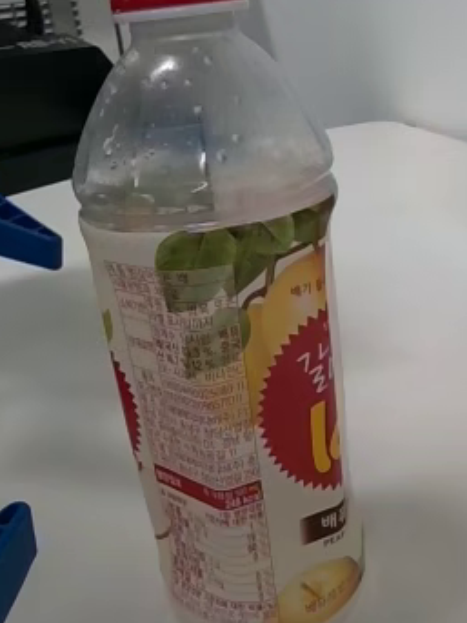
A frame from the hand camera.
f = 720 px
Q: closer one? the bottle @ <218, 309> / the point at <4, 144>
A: bottle @ <218, 309>
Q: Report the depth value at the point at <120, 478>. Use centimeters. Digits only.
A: 31.1
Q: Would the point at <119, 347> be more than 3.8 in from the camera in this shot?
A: yes
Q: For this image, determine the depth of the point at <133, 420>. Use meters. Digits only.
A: 0.200
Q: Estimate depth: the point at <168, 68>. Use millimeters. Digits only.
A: 162
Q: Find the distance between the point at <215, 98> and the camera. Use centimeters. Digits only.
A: 16.0
